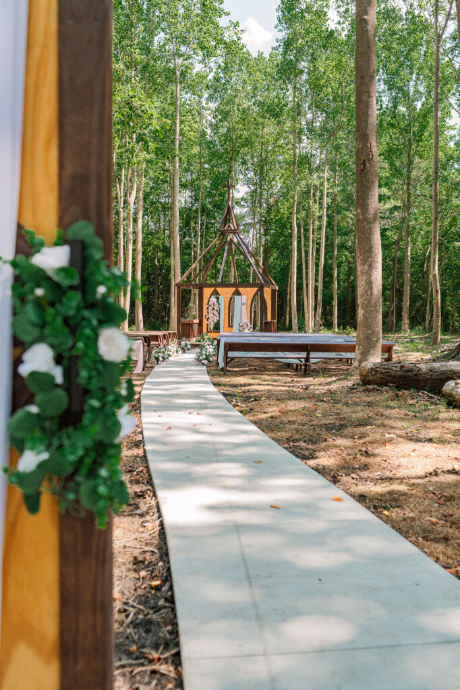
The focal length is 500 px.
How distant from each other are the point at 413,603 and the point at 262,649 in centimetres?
70

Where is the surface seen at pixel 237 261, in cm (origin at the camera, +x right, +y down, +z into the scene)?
(62, -671, 3991)

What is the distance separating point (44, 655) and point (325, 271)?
38476 mm

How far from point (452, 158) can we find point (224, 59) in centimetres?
1205

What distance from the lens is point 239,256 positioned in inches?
1545

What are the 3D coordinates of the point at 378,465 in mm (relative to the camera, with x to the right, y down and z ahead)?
(1201, 982, 4020)

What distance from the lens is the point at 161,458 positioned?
411 centimetres

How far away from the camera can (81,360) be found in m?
1.22

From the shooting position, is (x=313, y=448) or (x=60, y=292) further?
(x=313, y=448)

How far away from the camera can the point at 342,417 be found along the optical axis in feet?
18.9

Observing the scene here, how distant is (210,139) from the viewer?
2834 centimetres

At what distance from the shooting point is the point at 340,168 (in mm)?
24828

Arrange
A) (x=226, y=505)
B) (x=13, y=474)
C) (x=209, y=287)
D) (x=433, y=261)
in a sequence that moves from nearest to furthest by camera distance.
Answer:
(x=13, y=474) < (x=226, y=505) < (x=433, y=261) < (x=209, y=287)

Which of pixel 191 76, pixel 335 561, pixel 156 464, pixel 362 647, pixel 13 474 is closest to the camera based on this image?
pixel 13 474

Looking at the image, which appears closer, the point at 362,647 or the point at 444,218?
the point at 362,647

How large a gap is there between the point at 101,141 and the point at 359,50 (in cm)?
796

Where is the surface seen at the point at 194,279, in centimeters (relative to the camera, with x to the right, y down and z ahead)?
(-147, -270, 2055)

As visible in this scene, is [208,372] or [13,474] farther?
[208,372]

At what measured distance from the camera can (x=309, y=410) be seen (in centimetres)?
621

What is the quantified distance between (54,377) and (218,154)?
29229 millimetres

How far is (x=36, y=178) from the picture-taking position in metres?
1.34

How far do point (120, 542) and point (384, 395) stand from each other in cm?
515

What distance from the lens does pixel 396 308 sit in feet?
125
